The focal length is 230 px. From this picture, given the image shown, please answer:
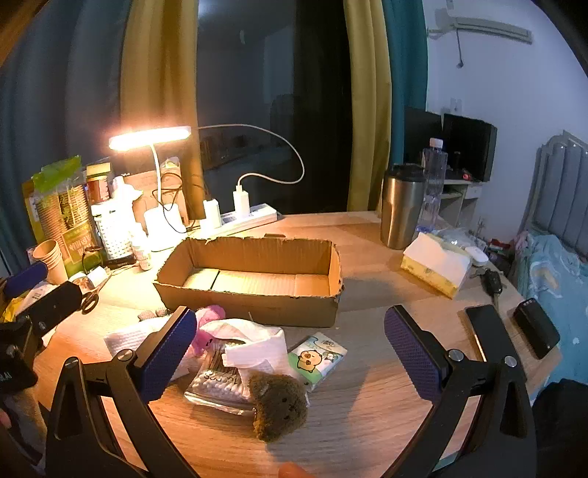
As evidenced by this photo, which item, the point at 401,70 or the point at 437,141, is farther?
the point at 401,70

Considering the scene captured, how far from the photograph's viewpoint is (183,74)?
0.444 meters

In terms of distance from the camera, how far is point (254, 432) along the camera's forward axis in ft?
0.508

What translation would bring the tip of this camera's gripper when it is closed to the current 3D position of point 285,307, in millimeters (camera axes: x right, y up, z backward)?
(-7, -44, -135)

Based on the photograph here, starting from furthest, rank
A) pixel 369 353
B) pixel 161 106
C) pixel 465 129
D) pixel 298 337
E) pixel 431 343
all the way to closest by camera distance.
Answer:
pixel 465 129, pixel 161 106, pixel 298 337, pixel 369 353, pixel 431 343

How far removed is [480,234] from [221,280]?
2.165 m

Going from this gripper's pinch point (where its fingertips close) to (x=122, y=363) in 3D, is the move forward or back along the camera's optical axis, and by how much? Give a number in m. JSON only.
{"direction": "back", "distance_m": 0.075}

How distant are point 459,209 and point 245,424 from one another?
1.681 m

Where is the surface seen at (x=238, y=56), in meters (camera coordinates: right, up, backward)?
(-0.224, 0.794, -0.718)

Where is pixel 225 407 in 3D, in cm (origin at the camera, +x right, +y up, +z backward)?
(-6.6, -16.9, -17.7)

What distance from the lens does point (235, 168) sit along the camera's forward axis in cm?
84.7

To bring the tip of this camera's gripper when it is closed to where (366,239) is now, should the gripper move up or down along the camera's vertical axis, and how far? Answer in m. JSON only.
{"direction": "up", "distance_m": 0.038}

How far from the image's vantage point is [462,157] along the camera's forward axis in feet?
4.032

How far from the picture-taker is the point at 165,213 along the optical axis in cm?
48.2

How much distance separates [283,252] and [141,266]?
0.981 feet

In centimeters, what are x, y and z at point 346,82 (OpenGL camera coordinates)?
(27.4, 76.9, -88.6)

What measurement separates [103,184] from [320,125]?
3.027 ft

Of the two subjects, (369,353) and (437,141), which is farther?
(437,141)

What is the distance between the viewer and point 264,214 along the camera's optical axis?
0.560m

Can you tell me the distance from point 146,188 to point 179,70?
348 millimetres

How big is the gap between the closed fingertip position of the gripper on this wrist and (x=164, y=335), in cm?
7.4

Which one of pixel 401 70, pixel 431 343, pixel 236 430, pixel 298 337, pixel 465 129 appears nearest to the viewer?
pixel 431 343

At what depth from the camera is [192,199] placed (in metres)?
0.628

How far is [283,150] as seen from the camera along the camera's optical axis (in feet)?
2.982

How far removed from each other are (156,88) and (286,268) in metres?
0.635

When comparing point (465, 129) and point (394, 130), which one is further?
point (465, 129)

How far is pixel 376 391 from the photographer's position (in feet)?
0.660
